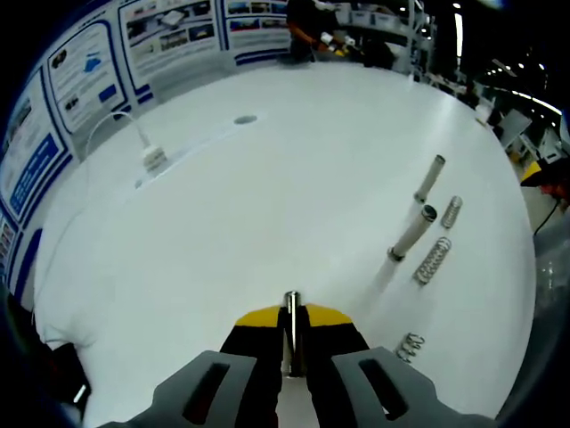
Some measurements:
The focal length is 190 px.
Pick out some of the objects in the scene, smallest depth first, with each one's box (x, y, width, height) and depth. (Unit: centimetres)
- metal cylinder: [284, 291, 21, 86]; 9.2 cm
- metal cylinder: [388, 205, 49, 57]; 9.2 cm
- metal spring: [395, 333, 30, 31]; 9.3 cm
- metal spring: [413, 237, 39, 48]; 12.8 cm
- metal cylinder: [414, 155, 31, 48]; 16.7 cm
- white power adapter: [142, 145, 25, 28]; 20.0 cm

